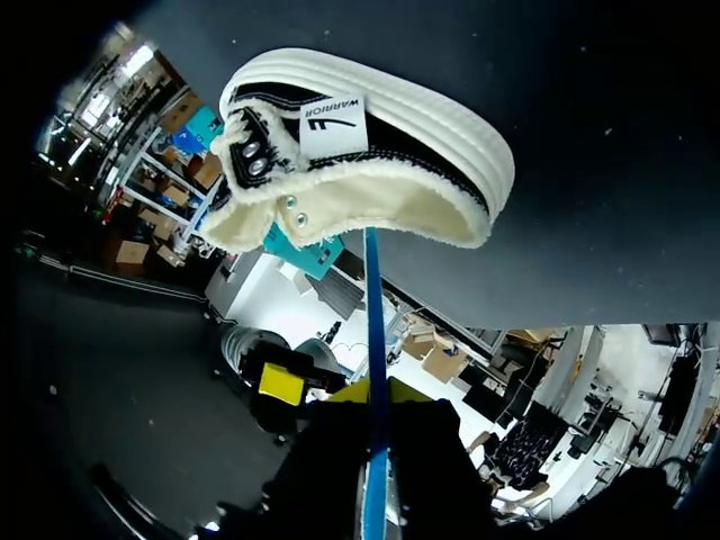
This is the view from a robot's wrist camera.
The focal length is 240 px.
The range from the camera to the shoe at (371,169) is 98 mm.
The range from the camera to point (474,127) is 89 mm.
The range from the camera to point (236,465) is 1884 mm.
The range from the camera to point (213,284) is 3530 mm.
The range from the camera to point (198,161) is 1881 mm.
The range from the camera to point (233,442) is 2148 mm.
